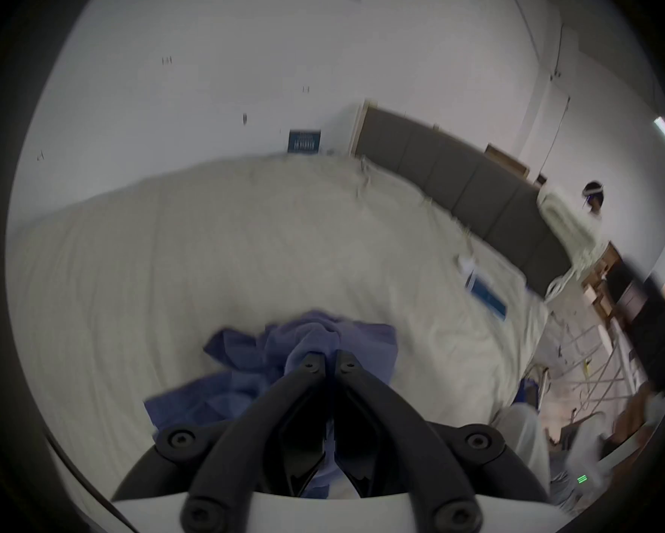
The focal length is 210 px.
Q: How far from the camera would you say the spot at (186, 247) is? Tell me briefly.
A: 384 millimetres, roughly.
Q: In this picture, how far from the camera is the spot at (410, 303)? Tell me briefly.
A: 423 millimetres, roughly.
Q: Which object lies further away from the lens, the spot at (444, 124) or the spot at (173, 367)? Answer in a sentence.
A: My answer is the spot at (444, 124).
Q: For this image, determine the depth of the spot at (393, 305). Tell me briefly.
A: Close to 411 millimetres.
Q: Distance from camera: which is greater, the spot at (412, 257) or the spot at (396, 365)? Answer in a sentence.
A: The spot at (412, 257) lies farther out.
